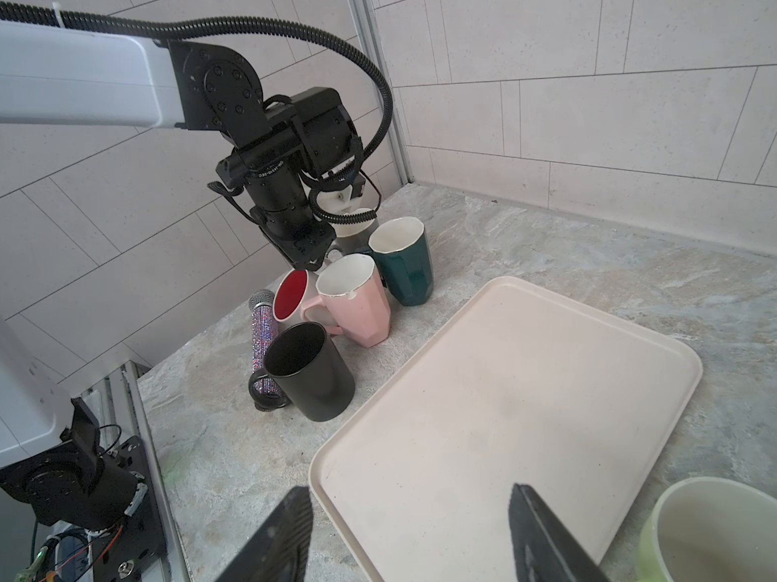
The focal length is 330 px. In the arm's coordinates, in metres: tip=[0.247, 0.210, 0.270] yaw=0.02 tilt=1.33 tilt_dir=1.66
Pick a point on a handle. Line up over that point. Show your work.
Handle: at (314, 300)
Spot straight below the gripper: below the picture
Offset right in the picture ≈ -0.164 m
Offset up in the picture ≈ 0.315 m
Picture right, in the arm's axes = (cos(yaw), sin(yaw)) = (cos(0.02), sin(0.02)) = (1.000, 0.020)
Picture up, in the arm's axes = (-sin(yaw), cos(yaw)) = (-0.020, 1.000)
Move = offset right × picture right + offset up × picture up = -0.164 × (1.000, 0.020) + 0.315 × (-0.020, 1.000) = (-0.170, 0.312) m
Goal = tip + move = (0.247, 0.210) + (-0.170, 0.312) = (0.077, 0.522) m
Length of the move = √((-0.170)² + 0.312²) = 0.355 m
Lined up before moving (within 0.02 m)? 0.355 ≥ 0.02, so no
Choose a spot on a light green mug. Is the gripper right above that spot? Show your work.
Light green mug: at (751, 538)
Spot straight below the gripper: below the picture
Offset right in the picture ≈ 0.177 m
Offset up in the picture ≈ 0.031 m
Picture right, in the arm's axes = (cos(yaw), sin(yaw)) = (cos(0.02), sin(0.02)) = (1.000, 0.020)
Picture up, in the arm's axes = (-sin(yaw), cos(yaw)) = (-0.020, 1.000)
Move = offset right × picture right + offset up × picture up = 0.177 × (1.000, 0.020) + 0.031 × (-0.020, 1.000) = (0.176, 0.035) m
Goal = tip + move = (0.247, 0.210) + (0.176, 0.035) = (0.423, 0.245) m
Length of the move = √(0.176² + 0.035²) = 0.179 m
Lined up (within 0.02 m)? 0.179 ≥ 0.02, so no
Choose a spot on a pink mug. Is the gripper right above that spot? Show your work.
Pink mug: at (364, 325)
Spot straight below the gripper: below the picture
Offset right in the picture ≈ -0.108 m
Offset up in the picture ≈ 0.303 m
Picture right, in the arm's axes = (cos(yaw), sin(yaw)) = (cos(0.02), sin(0.02)) = (1.000, 0.020)
Picture up, in the arm's axes = (-sin(yaw), cos(yaw)) = (-0.020, 1.000)
Move = offset right × picture right + offset up × picture up = -0.108 × (1.000, 0.020) + 0.303 × (-0.020, 1.000) = (-0.114, 0.301) m
Goal = tip + move = (0.247, 0.210) + (-0.114, 0.301) = (0.133, 0.511) m
Length of the move = √((-0.114)² + 0.301²) = 0.322 m
Lined up (within 0.02 m)? 0.322 ≥ 0.02, so no
